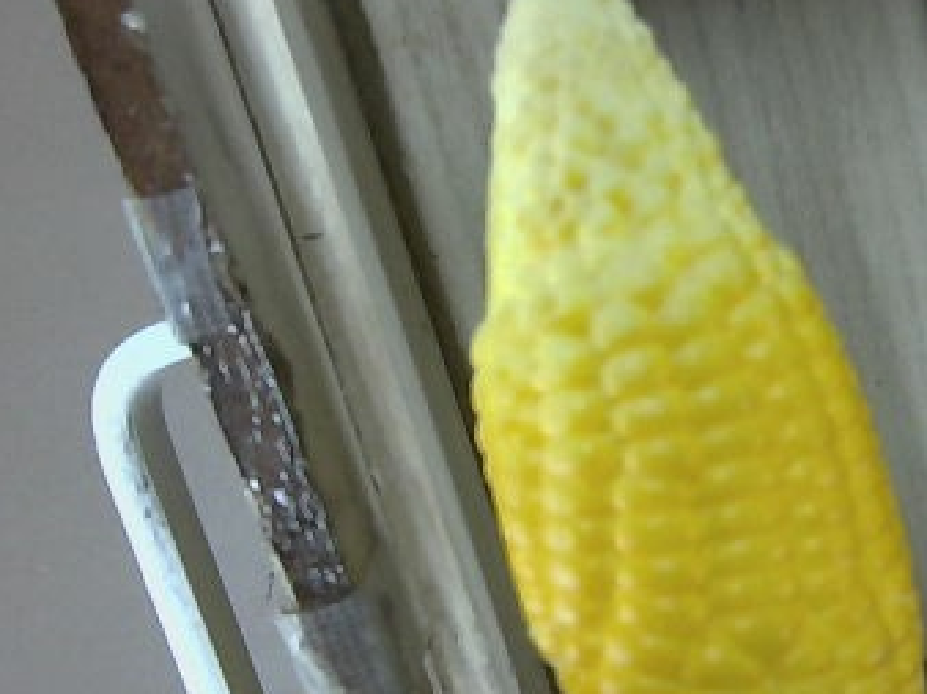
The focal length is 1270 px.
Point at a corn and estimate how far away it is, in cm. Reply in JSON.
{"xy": [676, 429], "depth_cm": 13.1}
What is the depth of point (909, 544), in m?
0.259
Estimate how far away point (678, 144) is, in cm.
13.9
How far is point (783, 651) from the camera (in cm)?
13.2
